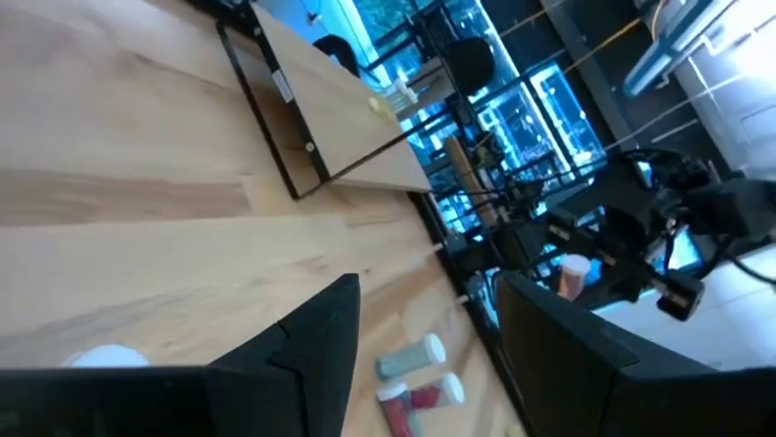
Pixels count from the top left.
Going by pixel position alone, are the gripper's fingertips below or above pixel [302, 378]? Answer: Above.
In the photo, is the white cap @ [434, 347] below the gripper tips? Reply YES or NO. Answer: YES.
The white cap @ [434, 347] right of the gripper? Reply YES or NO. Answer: YES.
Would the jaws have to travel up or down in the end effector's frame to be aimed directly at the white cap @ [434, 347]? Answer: Down.
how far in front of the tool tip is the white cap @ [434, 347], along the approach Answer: About 0.196 meters.
